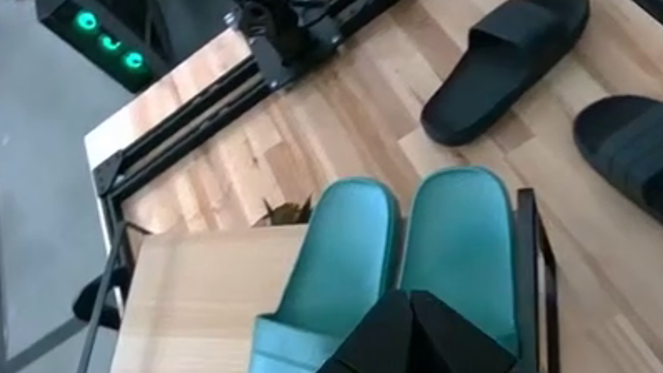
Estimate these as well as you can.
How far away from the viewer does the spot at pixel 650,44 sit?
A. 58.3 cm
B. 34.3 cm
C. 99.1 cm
A
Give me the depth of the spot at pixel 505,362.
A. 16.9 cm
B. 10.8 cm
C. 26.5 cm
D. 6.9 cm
D
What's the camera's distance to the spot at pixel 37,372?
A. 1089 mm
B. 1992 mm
B
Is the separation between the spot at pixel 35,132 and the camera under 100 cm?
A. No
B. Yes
A
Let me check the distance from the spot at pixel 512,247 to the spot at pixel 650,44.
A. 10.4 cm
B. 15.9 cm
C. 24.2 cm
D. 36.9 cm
D
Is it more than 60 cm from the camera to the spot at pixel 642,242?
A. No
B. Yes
A
